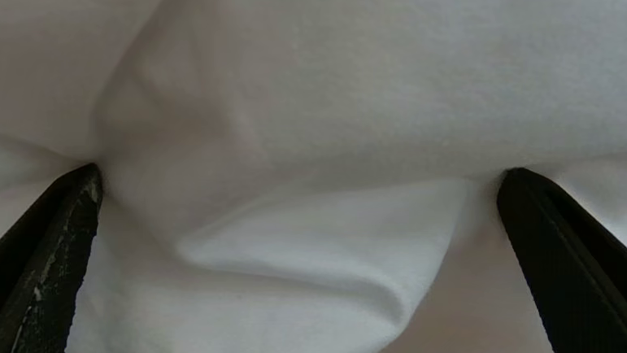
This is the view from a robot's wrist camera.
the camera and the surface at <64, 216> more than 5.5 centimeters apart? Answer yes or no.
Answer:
yes
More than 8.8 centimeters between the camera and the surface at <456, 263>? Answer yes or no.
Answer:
yes
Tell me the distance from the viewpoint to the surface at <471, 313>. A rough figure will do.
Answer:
approximately 14 centimeters
